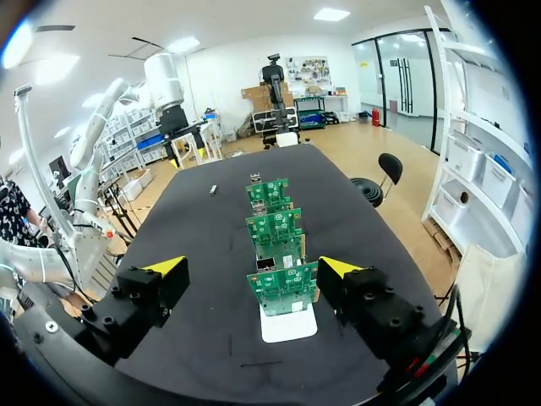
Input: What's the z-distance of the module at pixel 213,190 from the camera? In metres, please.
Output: around 0.579 m
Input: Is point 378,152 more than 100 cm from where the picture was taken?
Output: yes
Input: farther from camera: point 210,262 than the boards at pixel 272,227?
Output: yes
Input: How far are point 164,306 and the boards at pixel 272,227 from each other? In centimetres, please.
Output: around 16.2 cm
